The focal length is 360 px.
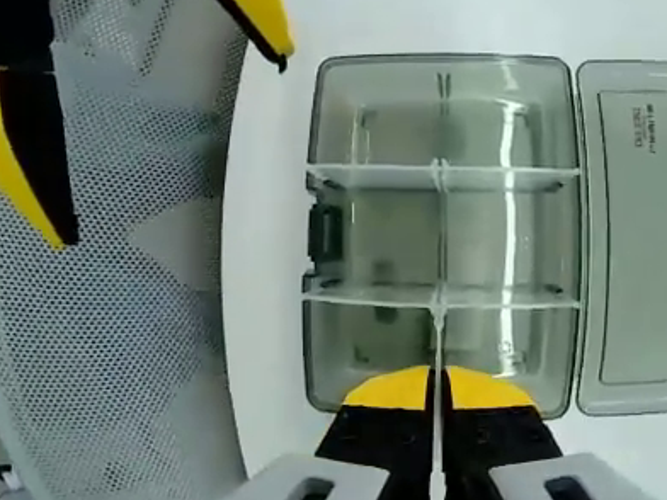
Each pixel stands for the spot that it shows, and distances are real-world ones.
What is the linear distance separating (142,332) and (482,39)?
28.8 cm

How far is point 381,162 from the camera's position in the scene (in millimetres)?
190

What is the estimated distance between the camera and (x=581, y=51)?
0.495ft

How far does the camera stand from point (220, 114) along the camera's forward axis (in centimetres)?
24.4

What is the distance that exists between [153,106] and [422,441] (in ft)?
0.815

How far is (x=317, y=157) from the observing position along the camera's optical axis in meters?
0.153

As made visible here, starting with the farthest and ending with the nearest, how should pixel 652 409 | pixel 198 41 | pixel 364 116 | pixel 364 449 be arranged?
pixel 198 41, pixel 364 116, pixel 652 409, pixel 364 449

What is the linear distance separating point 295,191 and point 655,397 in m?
0.220

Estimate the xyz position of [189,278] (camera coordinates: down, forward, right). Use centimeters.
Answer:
(2.2, 24.5, -10.5)

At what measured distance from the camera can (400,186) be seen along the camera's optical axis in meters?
0.179

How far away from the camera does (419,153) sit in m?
0.183

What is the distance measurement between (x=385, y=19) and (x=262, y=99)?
94mm

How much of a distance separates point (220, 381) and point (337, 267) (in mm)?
145

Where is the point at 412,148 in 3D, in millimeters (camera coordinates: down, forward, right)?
(-54, 184, 42)

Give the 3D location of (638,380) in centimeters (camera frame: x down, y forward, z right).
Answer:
(6.6, 11.1, 13.1)

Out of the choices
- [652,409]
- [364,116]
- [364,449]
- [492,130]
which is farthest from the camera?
[364,116]

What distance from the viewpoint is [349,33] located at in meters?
0.198

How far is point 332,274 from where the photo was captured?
0.174 m

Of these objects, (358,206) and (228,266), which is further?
(228,266)

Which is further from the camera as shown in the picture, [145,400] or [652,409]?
[145,400]

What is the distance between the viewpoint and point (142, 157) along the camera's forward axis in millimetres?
218

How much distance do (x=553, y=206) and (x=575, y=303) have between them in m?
0.056
